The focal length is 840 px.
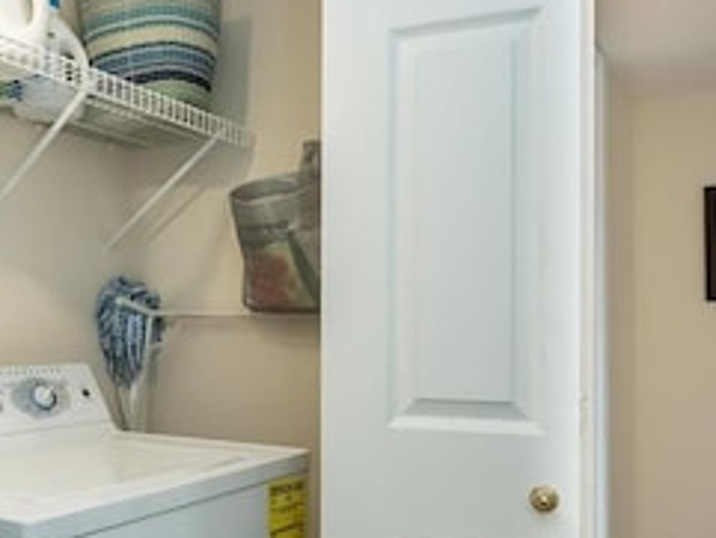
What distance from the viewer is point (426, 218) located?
145 centimetres

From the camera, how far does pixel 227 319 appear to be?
7.46 feet

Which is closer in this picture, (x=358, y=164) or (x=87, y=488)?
(x=87, y=488)

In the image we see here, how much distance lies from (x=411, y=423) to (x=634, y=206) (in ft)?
8.58

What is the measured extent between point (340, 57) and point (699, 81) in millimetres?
2503

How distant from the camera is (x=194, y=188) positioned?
233cm

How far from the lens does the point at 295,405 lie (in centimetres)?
218

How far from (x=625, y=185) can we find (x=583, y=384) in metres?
2.39

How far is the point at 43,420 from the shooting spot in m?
1.78

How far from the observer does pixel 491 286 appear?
55.4 inches

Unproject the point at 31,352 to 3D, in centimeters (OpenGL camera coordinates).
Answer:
(-84, -21, -204)

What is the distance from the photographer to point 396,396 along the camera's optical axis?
1.46 m

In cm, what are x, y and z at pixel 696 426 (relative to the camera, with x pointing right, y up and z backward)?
(136, -66, -366)

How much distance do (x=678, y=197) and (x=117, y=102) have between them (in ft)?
8.67

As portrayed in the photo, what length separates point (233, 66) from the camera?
232 centimetres

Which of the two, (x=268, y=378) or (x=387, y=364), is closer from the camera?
(x=387, y=364)

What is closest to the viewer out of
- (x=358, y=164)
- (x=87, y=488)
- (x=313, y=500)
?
(x=87, y=488)

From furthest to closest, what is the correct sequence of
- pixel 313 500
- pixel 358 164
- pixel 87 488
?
pixel 313 500
pixel 358 164
pixel 87 488

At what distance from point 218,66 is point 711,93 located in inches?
89.9

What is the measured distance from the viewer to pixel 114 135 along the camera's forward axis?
7.33 feet

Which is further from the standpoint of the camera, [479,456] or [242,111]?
[242,111]

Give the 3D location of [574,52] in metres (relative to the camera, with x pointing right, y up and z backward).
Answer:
(0.32, 0.33, -1.39)

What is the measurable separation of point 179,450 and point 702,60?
2557mm
